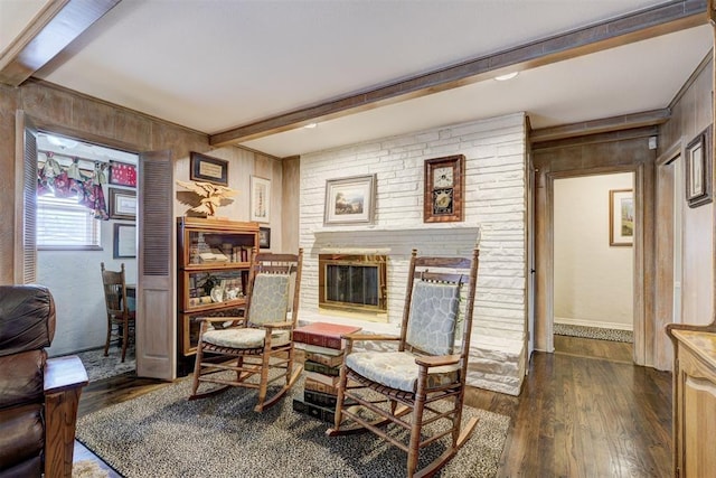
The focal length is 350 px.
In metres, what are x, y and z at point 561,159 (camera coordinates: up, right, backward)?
(0.89, 2.27, -3.93)

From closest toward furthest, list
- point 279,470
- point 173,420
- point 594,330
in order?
1. point 279,470
2. point 173,420
3. point 594,330

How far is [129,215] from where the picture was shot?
14.9 feet

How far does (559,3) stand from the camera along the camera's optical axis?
5.72ft

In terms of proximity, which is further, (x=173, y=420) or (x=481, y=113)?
(x=481, y=113)

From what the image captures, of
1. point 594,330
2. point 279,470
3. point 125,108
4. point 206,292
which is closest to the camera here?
point 279,470

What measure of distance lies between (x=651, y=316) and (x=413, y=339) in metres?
2.80

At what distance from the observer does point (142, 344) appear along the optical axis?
3.29 meters

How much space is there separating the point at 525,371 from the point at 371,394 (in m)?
1.53

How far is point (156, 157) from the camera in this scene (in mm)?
3289

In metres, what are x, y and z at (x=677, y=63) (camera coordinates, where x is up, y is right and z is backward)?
(1.17, 2.13, -2.34)

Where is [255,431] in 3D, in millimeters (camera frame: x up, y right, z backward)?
(-1231, -655, -2252)

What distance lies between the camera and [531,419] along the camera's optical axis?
8.13 feet

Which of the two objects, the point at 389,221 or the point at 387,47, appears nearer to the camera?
the point at 387,47

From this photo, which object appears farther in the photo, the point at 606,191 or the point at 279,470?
the point at 606,191

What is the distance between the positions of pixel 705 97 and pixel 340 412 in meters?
3.19

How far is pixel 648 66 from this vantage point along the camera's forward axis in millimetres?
2383

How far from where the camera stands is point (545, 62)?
2.08 metres

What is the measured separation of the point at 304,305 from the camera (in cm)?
453

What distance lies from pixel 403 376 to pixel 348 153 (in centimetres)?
297

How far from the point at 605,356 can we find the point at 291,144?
4.30 metres

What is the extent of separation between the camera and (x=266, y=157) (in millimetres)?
4613

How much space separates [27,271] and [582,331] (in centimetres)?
617
